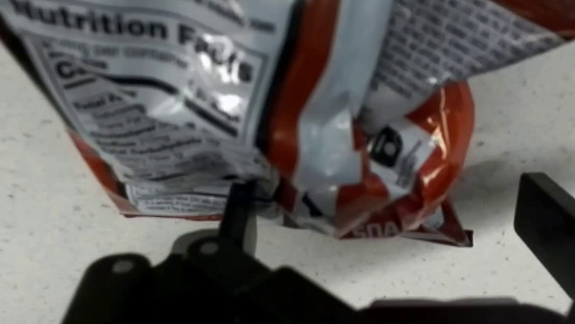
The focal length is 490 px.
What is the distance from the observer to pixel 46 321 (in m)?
0.26

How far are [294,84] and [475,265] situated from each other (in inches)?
6.22

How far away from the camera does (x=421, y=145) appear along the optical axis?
11.4 centimetres

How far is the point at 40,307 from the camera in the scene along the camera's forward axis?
25.4 centimetres

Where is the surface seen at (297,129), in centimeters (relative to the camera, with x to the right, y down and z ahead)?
(0.2, -0.7, 10.0)

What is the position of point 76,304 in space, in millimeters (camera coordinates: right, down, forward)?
(-41, 27, 96)

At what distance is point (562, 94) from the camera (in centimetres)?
15.1

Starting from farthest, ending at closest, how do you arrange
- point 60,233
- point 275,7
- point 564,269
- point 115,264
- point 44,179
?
point 60,233, point 44,179, point 564,269, point 115,264, point 275,7

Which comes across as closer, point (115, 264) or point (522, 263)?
point (115, 264)

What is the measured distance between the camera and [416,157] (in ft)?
0.38

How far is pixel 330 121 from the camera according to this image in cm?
10.0

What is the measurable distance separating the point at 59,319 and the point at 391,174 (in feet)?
0.73

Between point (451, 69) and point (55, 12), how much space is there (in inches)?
2.95

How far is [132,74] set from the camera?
94mm

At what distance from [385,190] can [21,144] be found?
5.32 inches

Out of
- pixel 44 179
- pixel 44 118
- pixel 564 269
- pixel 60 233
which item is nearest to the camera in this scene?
pixel 564 269

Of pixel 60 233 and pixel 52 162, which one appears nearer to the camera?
pixel 52 162

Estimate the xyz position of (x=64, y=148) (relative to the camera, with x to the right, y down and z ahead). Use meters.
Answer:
(-0.081, -0.005, 0.177)

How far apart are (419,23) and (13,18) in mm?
74

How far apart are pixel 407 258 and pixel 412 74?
0.430 feet

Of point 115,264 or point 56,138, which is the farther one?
point 56,138

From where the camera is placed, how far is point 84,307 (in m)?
0.09

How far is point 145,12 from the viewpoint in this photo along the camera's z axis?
0.09m
